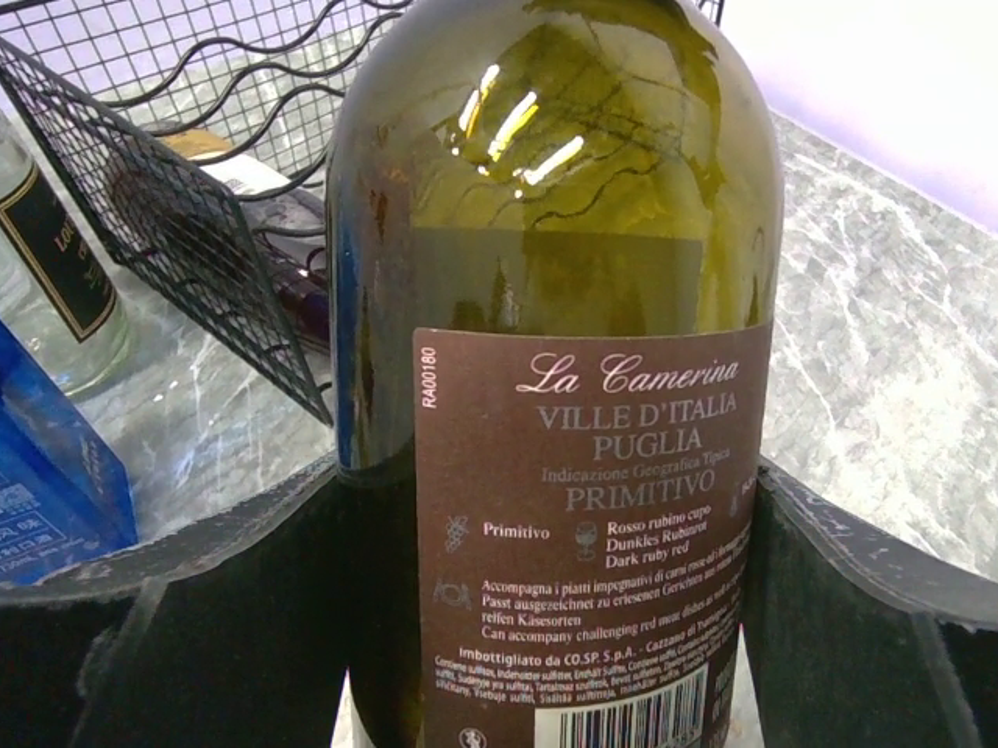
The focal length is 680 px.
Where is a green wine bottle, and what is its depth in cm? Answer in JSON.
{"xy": [552, 179], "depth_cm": 8.7}
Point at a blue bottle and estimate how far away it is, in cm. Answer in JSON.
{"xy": [30, 505], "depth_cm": 24.6}
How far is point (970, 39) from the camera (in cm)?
50.0
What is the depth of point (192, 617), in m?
0.071
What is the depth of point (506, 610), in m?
0.093
